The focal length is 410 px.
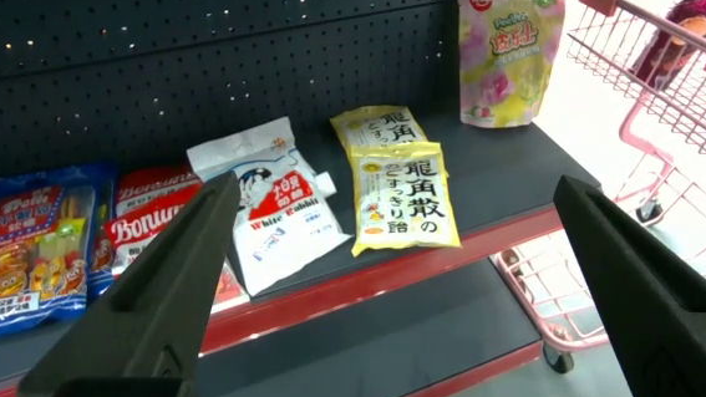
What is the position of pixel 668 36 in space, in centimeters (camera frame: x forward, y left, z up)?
(53.4, -42.5, 21.8)

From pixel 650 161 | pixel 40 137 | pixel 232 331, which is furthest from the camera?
pixel 650 161

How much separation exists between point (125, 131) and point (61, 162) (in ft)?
0.317

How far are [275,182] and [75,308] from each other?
25.4cm

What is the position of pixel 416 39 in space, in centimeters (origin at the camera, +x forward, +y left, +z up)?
(64.2, -10.1, 25.0)

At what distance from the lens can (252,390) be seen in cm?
76.4

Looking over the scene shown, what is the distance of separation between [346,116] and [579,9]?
39.7 centimetres

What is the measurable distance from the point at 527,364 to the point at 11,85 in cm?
103.4

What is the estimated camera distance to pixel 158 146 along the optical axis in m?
0.619

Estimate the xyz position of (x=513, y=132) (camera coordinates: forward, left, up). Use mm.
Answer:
(666, -266, 108)

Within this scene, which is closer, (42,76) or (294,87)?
(42,76)

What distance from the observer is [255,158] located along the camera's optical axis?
556mm

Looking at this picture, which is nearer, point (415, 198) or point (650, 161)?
point (415, 198)

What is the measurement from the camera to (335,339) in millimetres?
823

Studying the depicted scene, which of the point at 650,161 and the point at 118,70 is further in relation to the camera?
the point at 650,161

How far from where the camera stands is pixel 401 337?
82.4 cm

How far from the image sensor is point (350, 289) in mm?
497

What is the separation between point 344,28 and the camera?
592 millimetres

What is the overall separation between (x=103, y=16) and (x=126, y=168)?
0.725 ft

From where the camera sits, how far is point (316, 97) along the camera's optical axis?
0.655 meters

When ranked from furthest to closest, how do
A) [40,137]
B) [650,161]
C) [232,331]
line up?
[650,161], [40,137], [232,331]

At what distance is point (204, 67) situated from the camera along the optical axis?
56.3cm

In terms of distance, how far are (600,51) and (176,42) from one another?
59.3 cm
